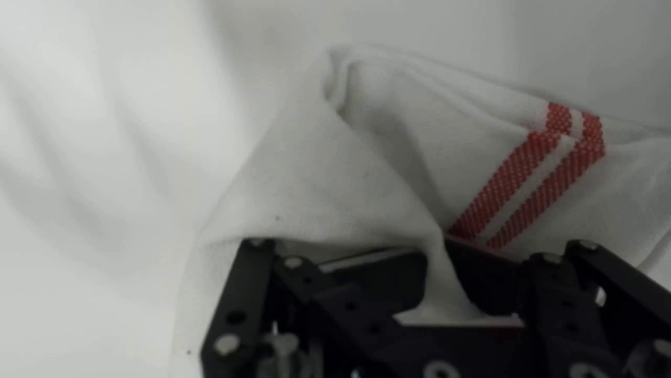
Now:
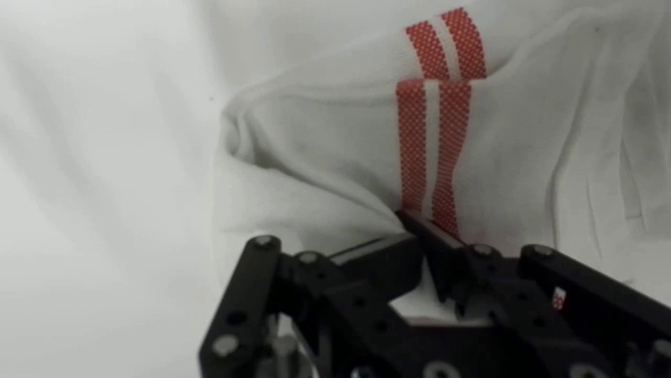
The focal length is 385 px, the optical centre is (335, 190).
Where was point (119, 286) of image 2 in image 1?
[147, 343]
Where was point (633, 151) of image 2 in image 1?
out of view
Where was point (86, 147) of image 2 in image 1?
[108, 199]
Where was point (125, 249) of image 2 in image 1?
[151, 305]
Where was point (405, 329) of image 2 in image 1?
on the gripper
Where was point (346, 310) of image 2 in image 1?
on the gripper
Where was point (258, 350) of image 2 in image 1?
on the gripper
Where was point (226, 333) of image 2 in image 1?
on the gripper
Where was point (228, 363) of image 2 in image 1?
on the gripper
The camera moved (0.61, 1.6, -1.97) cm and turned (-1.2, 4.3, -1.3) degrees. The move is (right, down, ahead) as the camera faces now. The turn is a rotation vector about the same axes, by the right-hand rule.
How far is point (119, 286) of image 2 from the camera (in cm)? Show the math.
In image 1: (147, 343)
Lens distortion: small
With the camera's turn undone = (147, 343) rotated by (1.2, -4.3, 1.3) degrees = (108, 335)
Shift in y = 335 - 286 = 49 px
Pixels from centre = 335 - 190 = 145 px
Depth = (focal length × move down - pixels from centre × move ahead) / shift = (385 × 1.6 - 145 × (-1.97)) / 49 = (616 - (-285.65)) / 49 = 901.65 / 49 = 18.4 cm
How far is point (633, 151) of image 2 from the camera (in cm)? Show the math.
In image 1: out of view, so can't triangulate
Depth ≈ 17.5 cm
